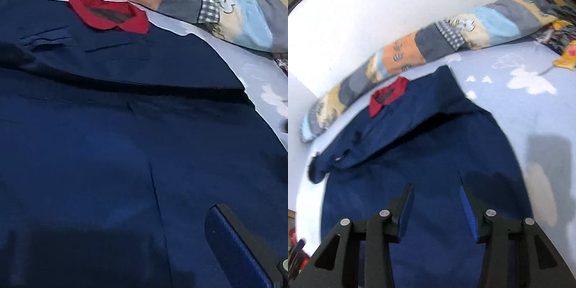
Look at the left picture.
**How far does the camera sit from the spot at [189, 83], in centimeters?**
Around 42.8 cm

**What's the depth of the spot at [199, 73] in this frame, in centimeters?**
Around 46.6 cm

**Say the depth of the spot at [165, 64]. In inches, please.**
Around 17.9 in

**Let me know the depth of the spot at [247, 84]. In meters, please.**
Around 0.604 m

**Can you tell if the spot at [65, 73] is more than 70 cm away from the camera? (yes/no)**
No

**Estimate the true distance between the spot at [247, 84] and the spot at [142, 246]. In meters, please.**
Around 0.496 m

